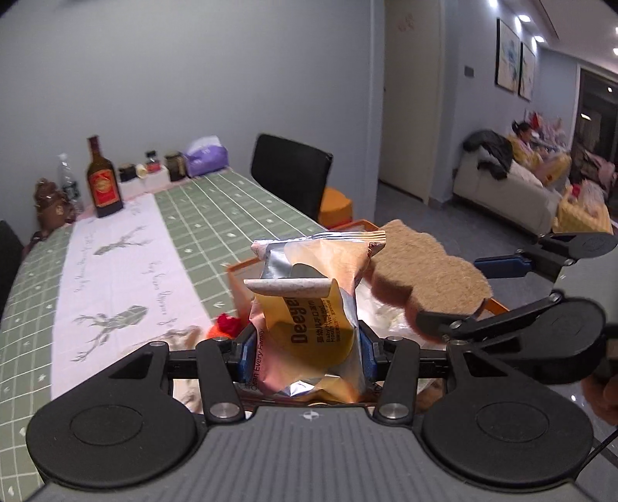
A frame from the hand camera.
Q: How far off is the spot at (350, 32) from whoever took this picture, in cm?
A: The spot at (350, 32) lies at roughly 100.9 cm from the camera.
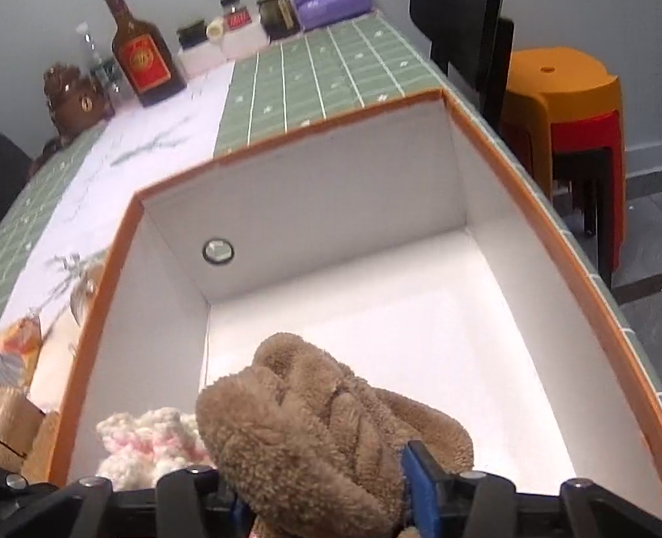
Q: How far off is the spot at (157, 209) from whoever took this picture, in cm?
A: The spot at (157, 209) lies at roughly 30.7 cm from the camera.
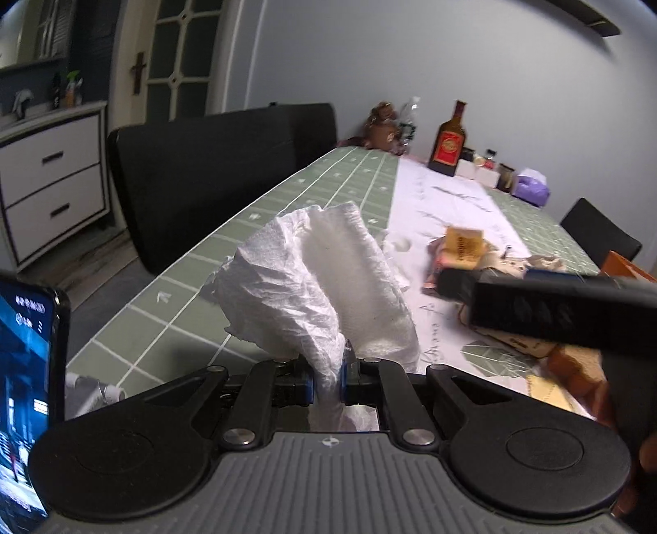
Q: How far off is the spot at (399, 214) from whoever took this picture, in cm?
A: The spot at (399, 214) lies at roughly 49.9 cm from the camera.
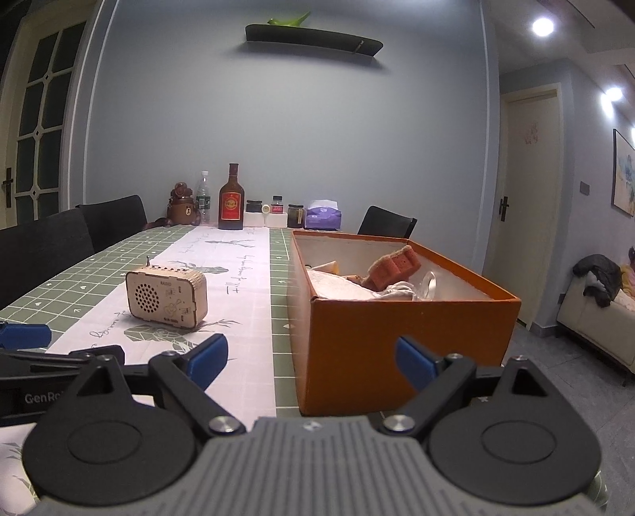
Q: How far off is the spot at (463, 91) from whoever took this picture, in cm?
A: The spot at (463, 91) lies at roughly 117.5 cm from the camera.
